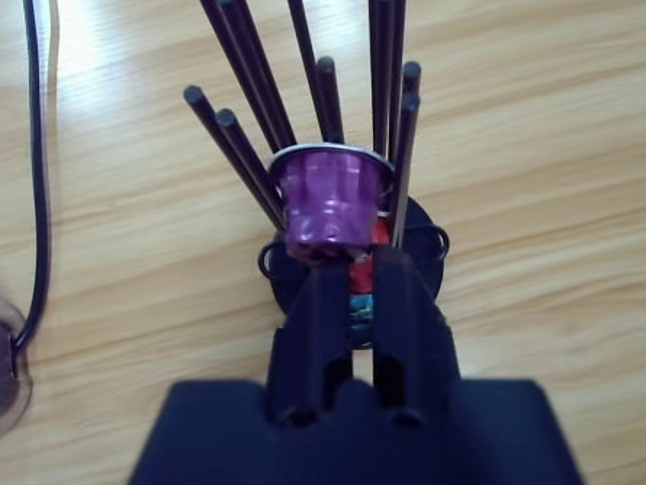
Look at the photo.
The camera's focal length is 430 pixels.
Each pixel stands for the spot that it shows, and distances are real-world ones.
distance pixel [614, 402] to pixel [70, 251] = 358 mm
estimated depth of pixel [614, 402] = 234 mm
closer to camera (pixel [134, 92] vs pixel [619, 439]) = pixel [619, 439]
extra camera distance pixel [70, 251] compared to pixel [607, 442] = 74 mm
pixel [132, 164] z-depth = 318 mm
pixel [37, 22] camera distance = 366 mm
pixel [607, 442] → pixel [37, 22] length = 501 mm
